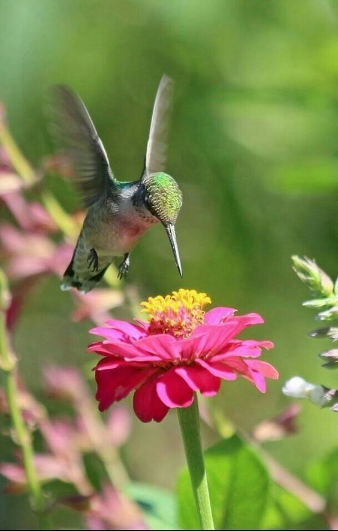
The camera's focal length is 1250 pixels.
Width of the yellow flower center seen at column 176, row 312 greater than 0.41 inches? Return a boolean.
True

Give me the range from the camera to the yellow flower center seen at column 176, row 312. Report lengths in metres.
Roughly 0.436 metres.

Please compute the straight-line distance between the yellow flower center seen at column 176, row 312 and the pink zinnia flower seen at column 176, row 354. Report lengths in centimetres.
Roughly 4.5 centimetres.

